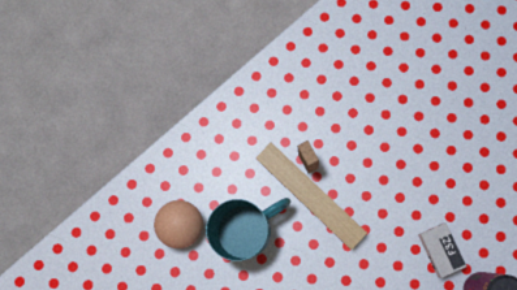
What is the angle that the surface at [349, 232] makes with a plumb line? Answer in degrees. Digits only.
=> 90
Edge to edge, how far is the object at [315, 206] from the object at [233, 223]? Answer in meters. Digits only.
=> 0.018
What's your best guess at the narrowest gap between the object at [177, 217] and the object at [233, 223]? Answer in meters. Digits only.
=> 0.016
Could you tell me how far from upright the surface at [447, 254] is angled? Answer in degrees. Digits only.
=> 90
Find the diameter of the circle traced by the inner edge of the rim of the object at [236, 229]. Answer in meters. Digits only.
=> 0.077
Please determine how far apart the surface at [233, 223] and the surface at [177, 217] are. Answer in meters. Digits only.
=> 0.091
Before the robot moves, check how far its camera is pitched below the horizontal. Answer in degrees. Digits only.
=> 80
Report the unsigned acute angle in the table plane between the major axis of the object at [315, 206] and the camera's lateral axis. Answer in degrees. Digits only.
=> 44
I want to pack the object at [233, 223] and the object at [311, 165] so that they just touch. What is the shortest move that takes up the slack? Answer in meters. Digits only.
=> 0.047
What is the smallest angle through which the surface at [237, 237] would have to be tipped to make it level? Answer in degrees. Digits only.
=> 0
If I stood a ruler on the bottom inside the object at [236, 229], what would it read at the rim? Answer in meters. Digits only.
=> 0.101
